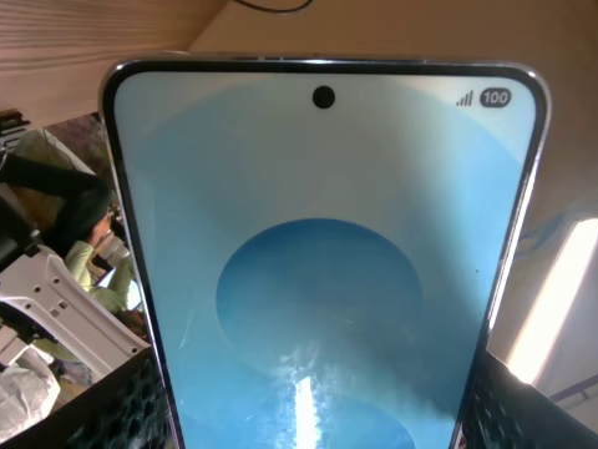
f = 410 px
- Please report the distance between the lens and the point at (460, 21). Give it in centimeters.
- ~71.1 centimeters
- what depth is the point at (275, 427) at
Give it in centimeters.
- ~9.6 centimeters
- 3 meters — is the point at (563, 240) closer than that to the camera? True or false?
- True
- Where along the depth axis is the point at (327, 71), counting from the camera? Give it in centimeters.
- ~6.5 centimeters
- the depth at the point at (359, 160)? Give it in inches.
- ~2.8 inches
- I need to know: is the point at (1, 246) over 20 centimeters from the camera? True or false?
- True
